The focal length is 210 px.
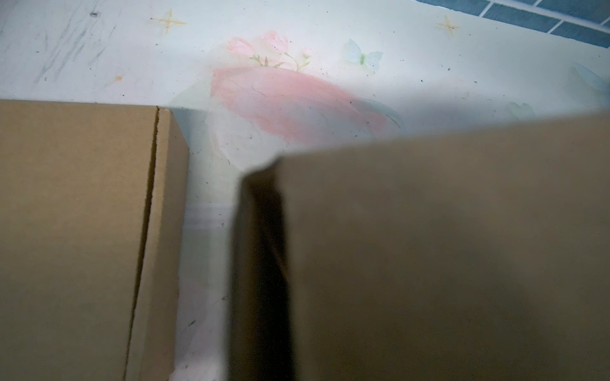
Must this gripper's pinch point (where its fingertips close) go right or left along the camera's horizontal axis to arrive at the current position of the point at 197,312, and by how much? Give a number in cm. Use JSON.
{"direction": "left", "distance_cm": 6.2}

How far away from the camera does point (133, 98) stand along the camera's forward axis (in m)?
0.174

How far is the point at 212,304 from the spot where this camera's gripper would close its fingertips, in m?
0.070

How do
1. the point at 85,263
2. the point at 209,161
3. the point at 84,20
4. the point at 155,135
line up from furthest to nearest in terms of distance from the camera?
the point at 84,20
the point at 209,161
the point at 155,135
the point at 85,263

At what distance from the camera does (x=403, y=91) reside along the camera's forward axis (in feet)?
0.746

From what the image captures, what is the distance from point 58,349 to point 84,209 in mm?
57

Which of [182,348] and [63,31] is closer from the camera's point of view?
[182,348]

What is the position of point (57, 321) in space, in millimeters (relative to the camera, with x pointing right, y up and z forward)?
(-102, -45, 91)

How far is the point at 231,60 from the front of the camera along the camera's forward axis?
0.664ft

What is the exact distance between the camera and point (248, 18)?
223 millimetres

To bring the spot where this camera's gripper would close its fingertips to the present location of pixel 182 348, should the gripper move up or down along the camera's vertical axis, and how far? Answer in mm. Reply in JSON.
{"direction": "down", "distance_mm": 28}

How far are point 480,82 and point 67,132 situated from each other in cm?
38.1

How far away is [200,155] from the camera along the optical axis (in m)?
0.168

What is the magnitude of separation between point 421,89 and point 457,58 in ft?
0.269

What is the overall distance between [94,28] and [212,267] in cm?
22.5

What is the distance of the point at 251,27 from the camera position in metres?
0.220

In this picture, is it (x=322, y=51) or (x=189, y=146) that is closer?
(x=189, y=146)

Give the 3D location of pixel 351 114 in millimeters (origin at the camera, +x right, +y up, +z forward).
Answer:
(53, 84, 206)

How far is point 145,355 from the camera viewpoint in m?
0.094

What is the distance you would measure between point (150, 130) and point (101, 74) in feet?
0.369

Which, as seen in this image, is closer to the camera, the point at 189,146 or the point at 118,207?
the point at 118,207

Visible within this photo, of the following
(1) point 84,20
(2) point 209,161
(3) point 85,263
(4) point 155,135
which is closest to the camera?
(3) point 85,263

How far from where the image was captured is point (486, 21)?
0.965 ft

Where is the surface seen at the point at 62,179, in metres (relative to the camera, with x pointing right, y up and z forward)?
(-0.118, 0.014, 0.108)

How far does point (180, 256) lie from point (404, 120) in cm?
22.8

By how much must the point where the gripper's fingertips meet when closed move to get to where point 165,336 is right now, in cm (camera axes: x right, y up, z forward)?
(-7.0, -1.3, 2.1)

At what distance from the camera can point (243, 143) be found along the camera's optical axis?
0.581 ft
